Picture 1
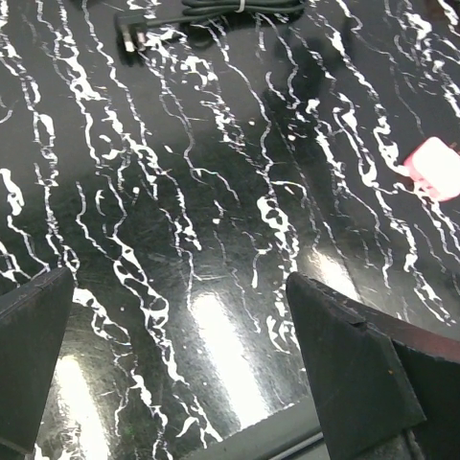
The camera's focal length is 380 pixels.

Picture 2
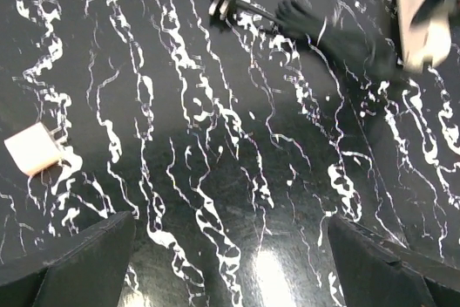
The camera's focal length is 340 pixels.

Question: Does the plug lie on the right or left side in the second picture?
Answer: Left

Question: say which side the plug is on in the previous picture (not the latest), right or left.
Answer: Left

